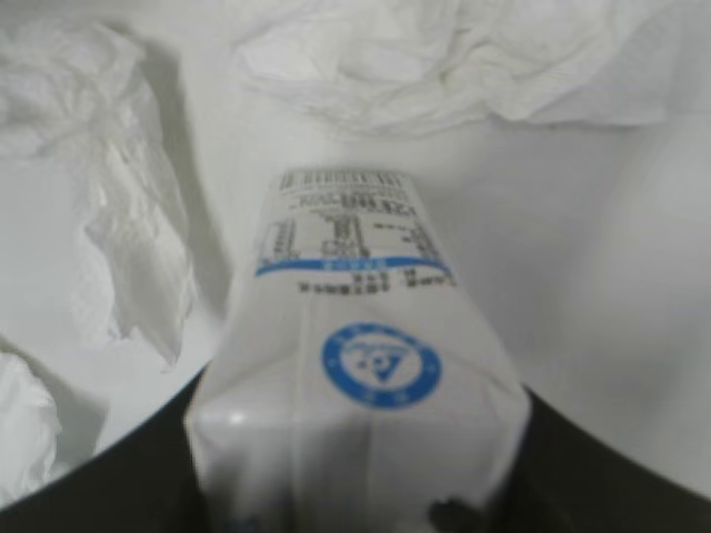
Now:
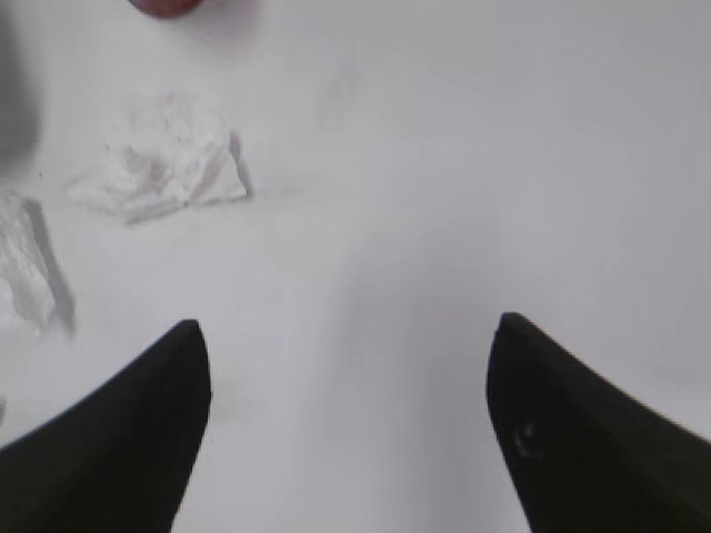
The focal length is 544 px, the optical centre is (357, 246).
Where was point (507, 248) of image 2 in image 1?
out of view
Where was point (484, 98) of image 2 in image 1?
out of view
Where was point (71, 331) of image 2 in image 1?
[222, 323]
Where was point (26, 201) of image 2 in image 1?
[148, 52]
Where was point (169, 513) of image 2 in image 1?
on the gripper
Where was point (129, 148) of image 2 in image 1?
out of view
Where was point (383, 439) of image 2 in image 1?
out of view
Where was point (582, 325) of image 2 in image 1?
out of view
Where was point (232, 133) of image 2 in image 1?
out of view
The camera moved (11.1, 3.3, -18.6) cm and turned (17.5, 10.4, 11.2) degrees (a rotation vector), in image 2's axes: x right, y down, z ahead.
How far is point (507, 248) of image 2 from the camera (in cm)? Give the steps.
In image 1: out of view, so can't triangulate
Depth by eye ~ 37.1 cm
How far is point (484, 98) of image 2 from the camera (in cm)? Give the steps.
In image 1: out of view, so can't triangulate
Depth by eye ~ 36.2 cm
